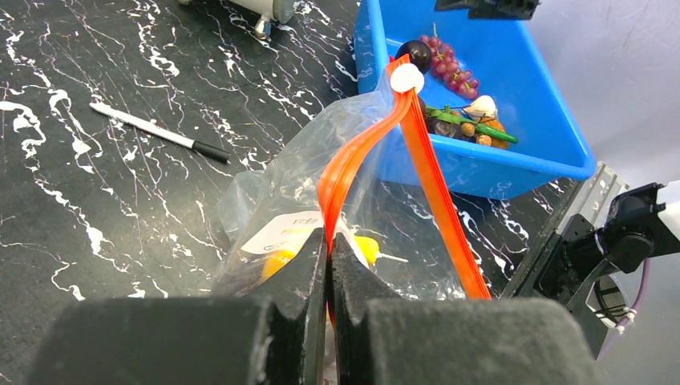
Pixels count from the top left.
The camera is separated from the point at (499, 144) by 54.6 cm.
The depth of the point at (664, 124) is 59.8 cm.
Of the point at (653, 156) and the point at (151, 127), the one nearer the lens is the point at (151, 127).
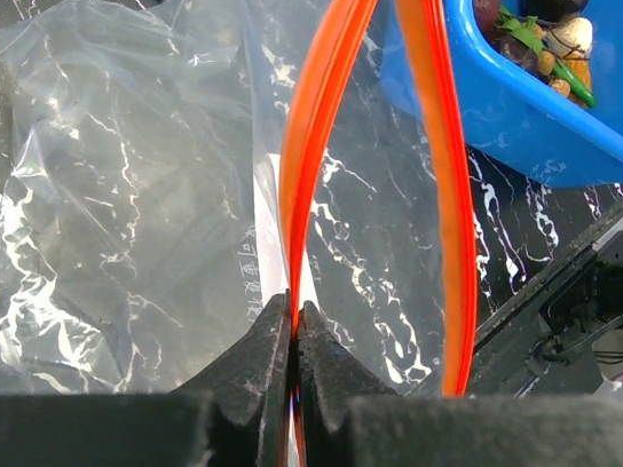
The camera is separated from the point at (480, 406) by 3.4 cm.
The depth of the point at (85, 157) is 30.3 cm.
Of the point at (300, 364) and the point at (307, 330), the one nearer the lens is the point at (300, 364).
